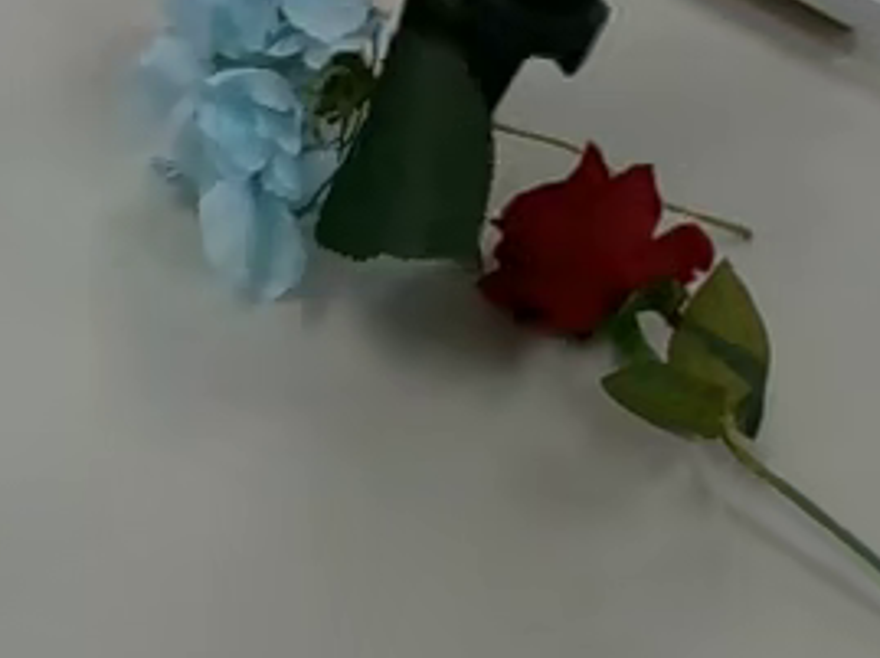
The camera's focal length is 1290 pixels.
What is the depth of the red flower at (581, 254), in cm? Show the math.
Actual size ≈ 7.7 cm
Endpoints: (503, 309), (658, 201)
Size in the image = √((658 - 503)² + (309 - 201)²) = 189 px
Depth = focal length · actual size / size in the image = 1290 · 7.7 / 189 = 52.6 cm
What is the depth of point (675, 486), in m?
0.524
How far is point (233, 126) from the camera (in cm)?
45.6
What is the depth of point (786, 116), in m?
0.722
